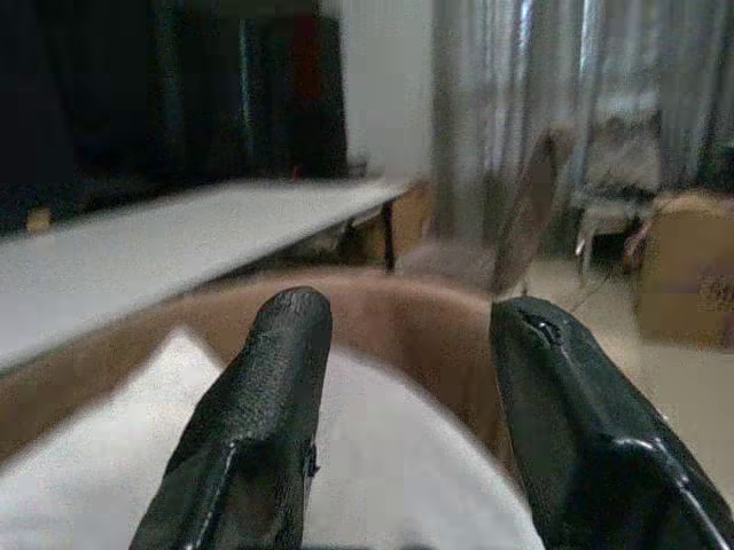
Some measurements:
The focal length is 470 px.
Query: Point (263, 399) and point (371, 314): how much farther off is the second one?
Result: approximately 58.3 cm
Query: Point (73, 372) is how far from the camera?
Result: approximately 49.7 cm
Query: How far away from the viewer does point (270, 262) sit?
Result: approximately 89.3 cm
Query: What is the true 3D distance from point (405, 348) to point (270, 262)?
Result: approximately 37.3 cm
